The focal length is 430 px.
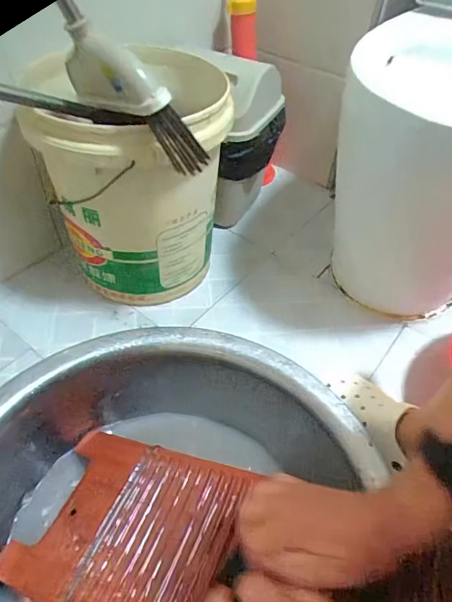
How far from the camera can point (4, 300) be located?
2.597ft

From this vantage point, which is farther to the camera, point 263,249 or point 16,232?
point 263,249

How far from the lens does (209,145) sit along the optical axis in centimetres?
65.8

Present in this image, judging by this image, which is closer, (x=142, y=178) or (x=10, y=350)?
(x=142, y=178)

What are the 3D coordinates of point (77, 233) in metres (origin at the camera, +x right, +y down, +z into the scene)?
(-0.248, -0.112, 0.716)

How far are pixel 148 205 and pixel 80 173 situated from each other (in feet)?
0.343

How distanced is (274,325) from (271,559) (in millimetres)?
526

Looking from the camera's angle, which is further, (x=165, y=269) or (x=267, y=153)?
(x=267, y=153)

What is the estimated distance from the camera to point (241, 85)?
88.6 cm

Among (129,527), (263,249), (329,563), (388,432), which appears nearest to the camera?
(329,563)

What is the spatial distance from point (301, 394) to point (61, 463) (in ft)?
1.137

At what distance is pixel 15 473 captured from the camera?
1.883 ft

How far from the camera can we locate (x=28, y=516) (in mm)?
530

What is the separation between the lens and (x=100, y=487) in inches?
20.38

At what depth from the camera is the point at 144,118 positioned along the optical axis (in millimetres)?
528

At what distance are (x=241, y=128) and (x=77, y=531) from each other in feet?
2.296

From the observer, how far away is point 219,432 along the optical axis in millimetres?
623

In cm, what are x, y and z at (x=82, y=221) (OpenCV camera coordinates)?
(-23.0, -12.7, 68.8)

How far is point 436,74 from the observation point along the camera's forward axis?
2.709 ft

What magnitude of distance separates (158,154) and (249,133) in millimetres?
315

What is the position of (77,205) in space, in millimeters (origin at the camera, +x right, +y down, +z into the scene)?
(-228, -148, 659)

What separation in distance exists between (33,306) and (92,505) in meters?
0.421

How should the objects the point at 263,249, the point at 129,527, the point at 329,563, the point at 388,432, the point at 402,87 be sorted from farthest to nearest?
1. the point at 263,249
2. the point at 402,87
3. the point at 388,432
4. the point at 129,527
5. the point at 329,563
